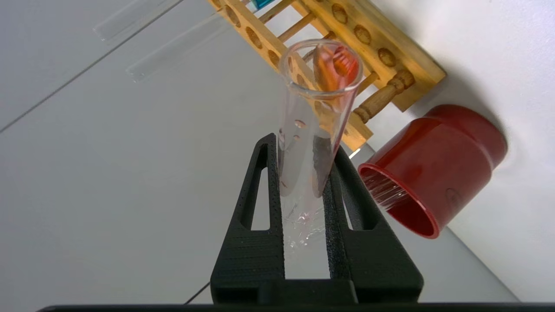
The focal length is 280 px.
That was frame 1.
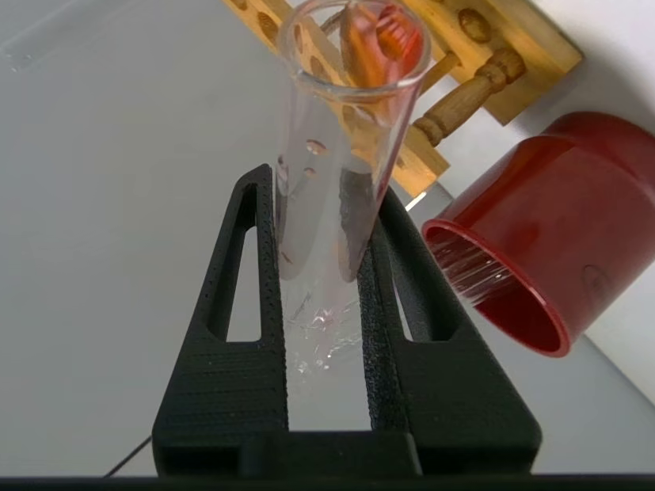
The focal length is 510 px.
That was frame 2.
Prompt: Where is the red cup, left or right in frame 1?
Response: Right.

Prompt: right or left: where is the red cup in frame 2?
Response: Right.

